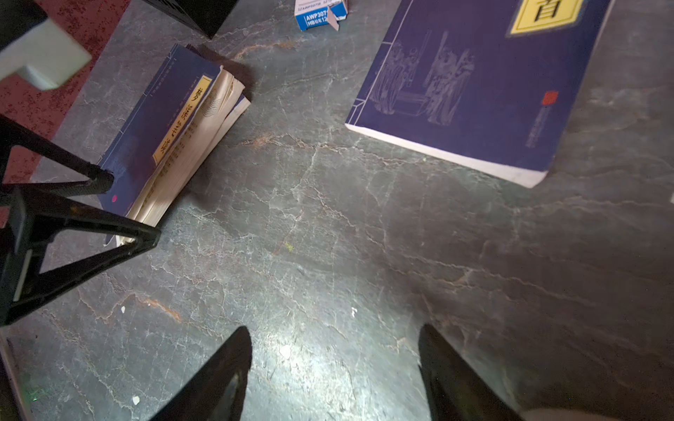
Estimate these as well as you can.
Tell me how far the end effector's fingertips are from the book seen at (152, 138). -> 10.6 inches.
